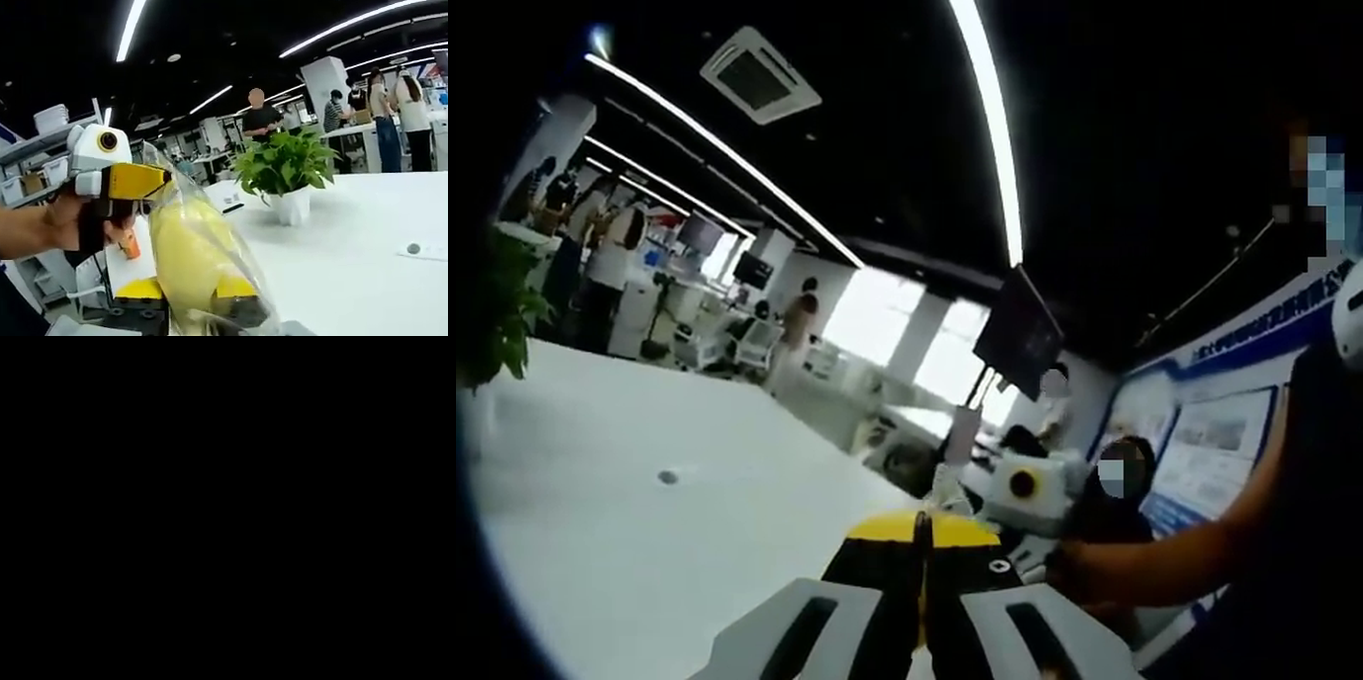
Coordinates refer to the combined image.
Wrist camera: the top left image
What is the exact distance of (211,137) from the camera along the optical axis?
6365 mm

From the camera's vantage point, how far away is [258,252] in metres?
0.59

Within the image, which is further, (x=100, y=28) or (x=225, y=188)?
(x=100, y=28)

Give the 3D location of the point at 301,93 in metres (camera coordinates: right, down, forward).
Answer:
(2.319, -2.195, 5.580)

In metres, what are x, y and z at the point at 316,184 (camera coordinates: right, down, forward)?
(0.308, 0.047, 0.637)

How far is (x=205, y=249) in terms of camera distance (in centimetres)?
8.6

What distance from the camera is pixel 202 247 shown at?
0.282 ft

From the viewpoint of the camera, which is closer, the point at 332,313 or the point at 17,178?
the point at 332,313

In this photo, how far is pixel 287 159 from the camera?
0.63 metres

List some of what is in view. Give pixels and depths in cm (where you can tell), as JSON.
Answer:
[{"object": "potted green plant", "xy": [286, 167], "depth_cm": 59.8}, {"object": "yellow silicone block", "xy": [187, 248]}, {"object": "white tabletop", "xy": [387, 287]}, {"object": "small round socket", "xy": [411, 247]}]

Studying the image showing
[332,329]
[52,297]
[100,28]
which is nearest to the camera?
[332,329]

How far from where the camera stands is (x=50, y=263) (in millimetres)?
801

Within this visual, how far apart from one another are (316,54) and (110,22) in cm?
476.7

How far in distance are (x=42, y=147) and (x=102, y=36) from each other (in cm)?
161.9

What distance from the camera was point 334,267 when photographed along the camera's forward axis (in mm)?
405

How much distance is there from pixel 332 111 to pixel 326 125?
0.32m

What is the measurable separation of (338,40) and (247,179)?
16.686 ft

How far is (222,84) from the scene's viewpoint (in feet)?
17.42
